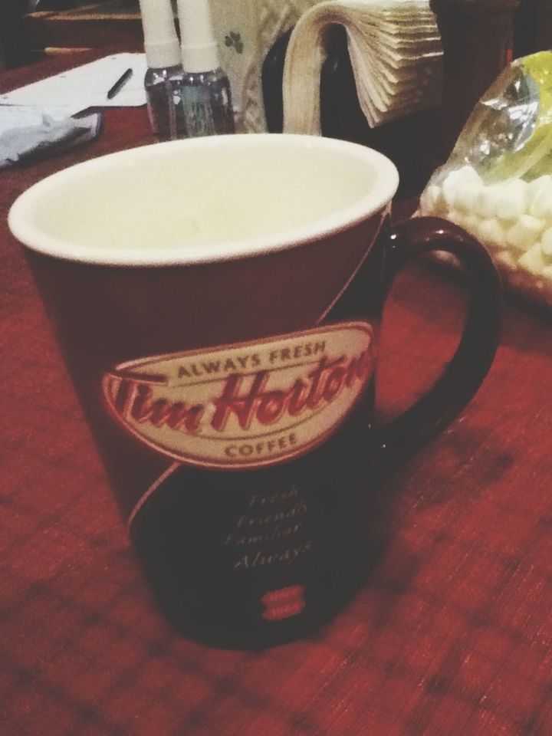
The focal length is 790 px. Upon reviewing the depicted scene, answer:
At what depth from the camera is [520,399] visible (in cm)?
38

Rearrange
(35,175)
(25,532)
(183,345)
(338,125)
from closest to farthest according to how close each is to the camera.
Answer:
(183,345)
(25,532)
(338,125)
(35,175)

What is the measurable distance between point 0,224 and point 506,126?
1.31 feet

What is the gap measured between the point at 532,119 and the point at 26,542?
359mm

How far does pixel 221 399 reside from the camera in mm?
214

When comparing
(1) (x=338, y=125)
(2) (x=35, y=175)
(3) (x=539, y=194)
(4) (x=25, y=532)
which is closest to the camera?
(4) (x=25, y=532)

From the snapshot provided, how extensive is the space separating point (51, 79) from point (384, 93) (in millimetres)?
743

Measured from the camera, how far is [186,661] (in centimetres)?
26

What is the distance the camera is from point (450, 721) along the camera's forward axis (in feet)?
0.76

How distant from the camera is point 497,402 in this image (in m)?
0.38

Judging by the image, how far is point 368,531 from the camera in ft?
1.00

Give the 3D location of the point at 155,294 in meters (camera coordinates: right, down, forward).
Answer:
(-0.03, -0.02, 0.20)

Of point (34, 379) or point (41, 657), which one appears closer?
point (41, 657)

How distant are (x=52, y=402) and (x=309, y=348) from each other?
0.23 m

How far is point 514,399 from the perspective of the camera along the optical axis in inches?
14.8

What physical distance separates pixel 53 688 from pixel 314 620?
0.09 metres

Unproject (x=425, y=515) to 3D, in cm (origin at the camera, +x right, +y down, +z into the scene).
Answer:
(6, 6, 31)

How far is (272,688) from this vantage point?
25 cm

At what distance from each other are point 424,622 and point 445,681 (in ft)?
0.08

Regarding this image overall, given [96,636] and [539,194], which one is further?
[539,194]

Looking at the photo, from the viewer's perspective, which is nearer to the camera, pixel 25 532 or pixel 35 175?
pixel 25 532

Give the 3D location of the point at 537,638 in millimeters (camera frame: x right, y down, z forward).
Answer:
(84, 87, 256)

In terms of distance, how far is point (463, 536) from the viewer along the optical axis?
0.99ft
